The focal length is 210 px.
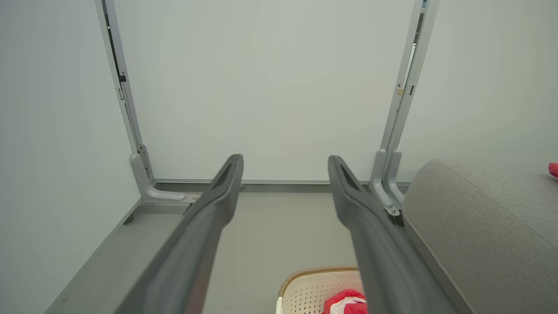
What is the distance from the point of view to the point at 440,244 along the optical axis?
52.8cm

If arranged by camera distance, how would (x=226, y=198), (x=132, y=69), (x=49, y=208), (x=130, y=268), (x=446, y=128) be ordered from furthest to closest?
(x=446, y=128) > (x=132, y=69) > (x=130, y=268) > (x=49, y=208) > (x=226, y=198)

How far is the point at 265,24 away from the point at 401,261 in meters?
0.747

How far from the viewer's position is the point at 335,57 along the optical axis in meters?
0.719

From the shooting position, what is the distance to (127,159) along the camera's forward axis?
2.221 feet

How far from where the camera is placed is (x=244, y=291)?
1.857 ft

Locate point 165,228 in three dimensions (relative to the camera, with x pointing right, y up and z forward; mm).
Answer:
(-402, -279, 743)

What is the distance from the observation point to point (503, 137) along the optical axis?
2.862 ft

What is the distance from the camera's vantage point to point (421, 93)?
0.783m

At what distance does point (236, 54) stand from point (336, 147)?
503 mm

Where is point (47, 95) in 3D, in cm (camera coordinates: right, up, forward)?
(-47.5, 11.2, 41.0)

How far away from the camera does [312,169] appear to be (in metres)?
0.895

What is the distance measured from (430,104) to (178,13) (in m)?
0.932

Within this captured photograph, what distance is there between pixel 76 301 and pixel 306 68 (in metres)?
0.939

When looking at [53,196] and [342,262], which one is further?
[342,262]

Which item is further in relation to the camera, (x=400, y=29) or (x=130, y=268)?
(x=400, y=29)

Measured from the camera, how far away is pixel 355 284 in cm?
48.6

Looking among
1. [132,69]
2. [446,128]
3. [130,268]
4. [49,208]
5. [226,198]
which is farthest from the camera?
[446,128]

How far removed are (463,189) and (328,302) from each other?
1.365 feet

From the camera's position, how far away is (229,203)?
0.086 metres

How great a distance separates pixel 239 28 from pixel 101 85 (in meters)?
0.426

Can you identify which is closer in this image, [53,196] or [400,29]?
[53,196]

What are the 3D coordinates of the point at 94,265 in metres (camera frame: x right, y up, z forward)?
(-0.549, -0.344, 0.604)
